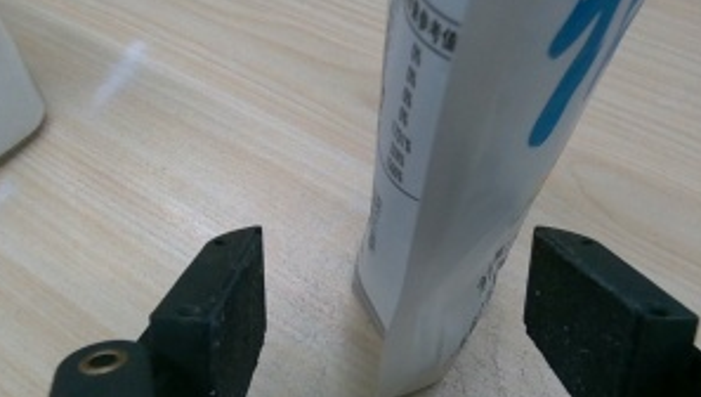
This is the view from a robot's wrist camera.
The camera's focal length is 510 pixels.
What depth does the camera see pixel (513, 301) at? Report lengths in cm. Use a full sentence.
The depth of pixel (513, 301) is 16.3 cm.
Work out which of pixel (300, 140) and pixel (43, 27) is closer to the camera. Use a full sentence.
Of pixel (300, 140) and pixel (43, 27), the camera is closer to pixel (300, 140).
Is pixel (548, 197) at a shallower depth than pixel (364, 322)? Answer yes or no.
no
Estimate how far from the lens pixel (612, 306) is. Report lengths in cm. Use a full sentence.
From where the picture was taken, pixel (612, 306) is about 7.4 cm away.
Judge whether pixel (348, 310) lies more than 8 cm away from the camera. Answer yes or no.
yes
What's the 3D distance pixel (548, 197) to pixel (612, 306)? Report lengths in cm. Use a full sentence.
The segment joining pixel (548, 197) and pixel (612, 306) has a length of 12.6 cm.
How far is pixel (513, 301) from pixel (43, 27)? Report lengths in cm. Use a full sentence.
Pixel (513, 301) and pixel (43, 27) are 23.4 cm apart.
